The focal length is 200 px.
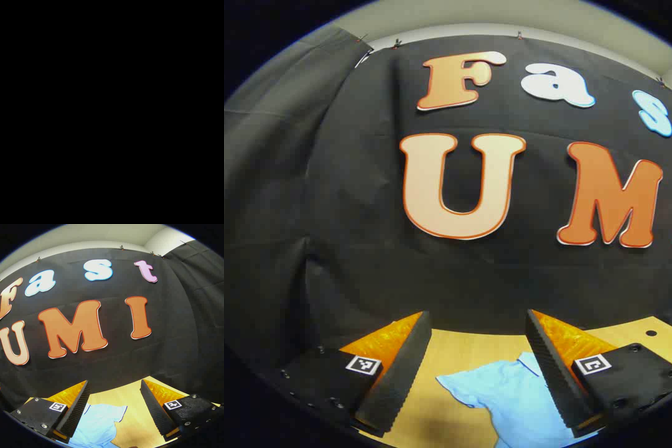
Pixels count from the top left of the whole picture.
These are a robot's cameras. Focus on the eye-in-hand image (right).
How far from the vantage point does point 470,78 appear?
470 millimetres

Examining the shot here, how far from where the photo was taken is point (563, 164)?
1.435ft

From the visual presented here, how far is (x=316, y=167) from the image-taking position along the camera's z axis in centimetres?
52.2

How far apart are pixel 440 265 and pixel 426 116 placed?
1.708 feet

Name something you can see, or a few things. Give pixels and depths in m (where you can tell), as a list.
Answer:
- shirt (510, 398)
- table (466, 348): 0.534 m

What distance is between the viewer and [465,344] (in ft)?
1.838

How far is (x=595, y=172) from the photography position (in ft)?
1.334

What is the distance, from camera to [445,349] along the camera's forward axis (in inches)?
20.69

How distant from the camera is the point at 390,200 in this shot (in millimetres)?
605

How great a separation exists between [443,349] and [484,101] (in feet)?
2.896

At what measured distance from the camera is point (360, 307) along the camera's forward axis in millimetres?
604

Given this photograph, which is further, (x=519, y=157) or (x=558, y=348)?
(x=519, y=157)

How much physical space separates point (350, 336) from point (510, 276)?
0.630m

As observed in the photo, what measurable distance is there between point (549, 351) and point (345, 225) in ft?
2.051

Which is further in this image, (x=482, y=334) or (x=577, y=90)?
(x=482, y=334)

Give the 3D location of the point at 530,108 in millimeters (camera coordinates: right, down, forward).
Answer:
(216, -375, 441)

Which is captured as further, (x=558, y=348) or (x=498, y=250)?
(x=498, y=250)

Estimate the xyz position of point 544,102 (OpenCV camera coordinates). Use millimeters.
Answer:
(260, -407, 422)
